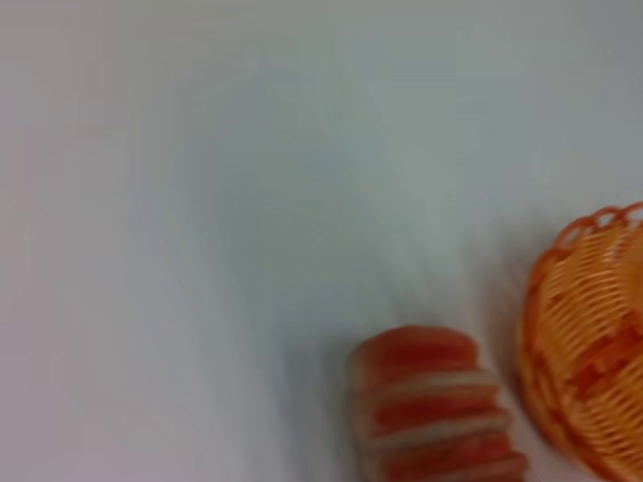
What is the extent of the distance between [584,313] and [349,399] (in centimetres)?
12.9

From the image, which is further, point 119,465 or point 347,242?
point 347,242

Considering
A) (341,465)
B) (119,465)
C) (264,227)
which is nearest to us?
(119,465)

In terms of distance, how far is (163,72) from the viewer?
27.6cm

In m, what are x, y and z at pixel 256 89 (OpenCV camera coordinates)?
(-0.031, -0.072, 0.298)

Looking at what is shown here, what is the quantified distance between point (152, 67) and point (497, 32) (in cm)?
25.1

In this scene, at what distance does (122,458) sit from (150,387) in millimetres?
24

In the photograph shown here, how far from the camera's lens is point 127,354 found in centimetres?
21.2

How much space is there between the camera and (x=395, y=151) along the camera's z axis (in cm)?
32.3

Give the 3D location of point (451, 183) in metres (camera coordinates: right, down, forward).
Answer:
(0.068, -0.030, 0.331)

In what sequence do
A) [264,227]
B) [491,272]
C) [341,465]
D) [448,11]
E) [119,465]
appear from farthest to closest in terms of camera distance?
[448,11], [491,272], [264,227], [341,465], [119,465]

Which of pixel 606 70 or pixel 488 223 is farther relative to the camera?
pixel 606 70

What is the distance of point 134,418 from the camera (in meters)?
0.204

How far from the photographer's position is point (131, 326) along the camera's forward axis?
217mm

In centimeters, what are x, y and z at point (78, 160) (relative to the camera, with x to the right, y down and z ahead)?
(-9.2, -3.0, 23.8)

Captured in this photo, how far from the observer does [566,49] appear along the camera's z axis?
458mm

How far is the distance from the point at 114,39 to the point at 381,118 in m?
0.135

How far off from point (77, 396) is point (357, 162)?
168mm

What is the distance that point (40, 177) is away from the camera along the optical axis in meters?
0.227

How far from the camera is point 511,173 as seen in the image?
0.359 metres

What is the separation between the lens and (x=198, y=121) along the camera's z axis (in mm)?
273

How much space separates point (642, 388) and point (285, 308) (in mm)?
167
